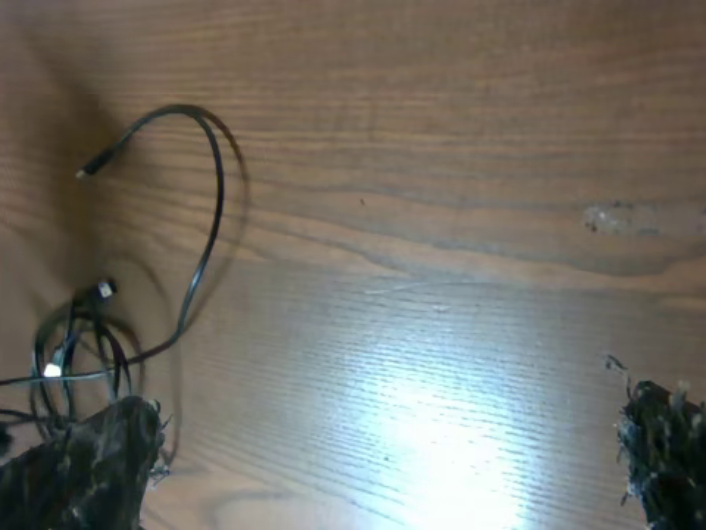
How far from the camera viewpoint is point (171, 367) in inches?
15.65

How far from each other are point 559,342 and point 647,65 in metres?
0.15

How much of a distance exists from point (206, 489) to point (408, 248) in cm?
27.3

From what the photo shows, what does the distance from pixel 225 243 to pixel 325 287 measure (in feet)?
0.28

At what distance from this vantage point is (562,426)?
279 mm

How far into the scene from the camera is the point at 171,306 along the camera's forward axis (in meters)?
0.39

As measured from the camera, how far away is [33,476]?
0.06 meters

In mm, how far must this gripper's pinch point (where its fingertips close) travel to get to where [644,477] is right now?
53

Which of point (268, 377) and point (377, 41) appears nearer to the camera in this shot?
point (377, 41)

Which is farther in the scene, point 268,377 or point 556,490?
point 268,377

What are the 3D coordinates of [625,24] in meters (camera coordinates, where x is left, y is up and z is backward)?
(-0.140, 0.123, -0.235)

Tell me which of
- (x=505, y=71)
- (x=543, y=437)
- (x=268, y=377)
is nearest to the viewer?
(x=505, y=71)

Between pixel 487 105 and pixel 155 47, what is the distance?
0.812 ft

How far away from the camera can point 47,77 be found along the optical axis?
1.320 ft

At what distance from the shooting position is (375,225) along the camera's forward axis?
307mm

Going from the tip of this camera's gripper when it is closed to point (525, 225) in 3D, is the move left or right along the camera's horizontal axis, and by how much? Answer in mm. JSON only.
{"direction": "right", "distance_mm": 95}

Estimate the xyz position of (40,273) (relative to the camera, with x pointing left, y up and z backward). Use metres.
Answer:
(0.282, -0.007, -0.444)

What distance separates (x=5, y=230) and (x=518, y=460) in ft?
1.57

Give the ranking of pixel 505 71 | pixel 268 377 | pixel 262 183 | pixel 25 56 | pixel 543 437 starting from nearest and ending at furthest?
pixel 505 71 < pixel 543 437 < pixel 262 183 < pixel 268 377 < pixel 25 56

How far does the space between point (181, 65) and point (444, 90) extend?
0.20 metres

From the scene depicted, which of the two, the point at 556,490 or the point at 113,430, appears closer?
the point at 113,430

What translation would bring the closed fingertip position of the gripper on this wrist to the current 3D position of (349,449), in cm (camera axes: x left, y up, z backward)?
(0.7, -9.7, -24.6)

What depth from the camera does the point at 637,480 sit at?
0.09 m

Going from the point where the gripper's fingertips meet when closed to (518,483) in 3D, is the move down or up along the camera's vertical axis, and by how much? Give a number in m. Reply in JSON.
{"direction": "down", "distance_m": 0.103}

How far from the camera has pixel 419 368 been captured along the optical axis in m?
0.31

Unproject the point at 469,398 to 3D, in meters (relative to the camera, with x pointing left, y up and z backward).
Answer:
(-0.074, -0.084, -0.300)

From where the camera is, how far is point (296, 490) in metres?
0.37
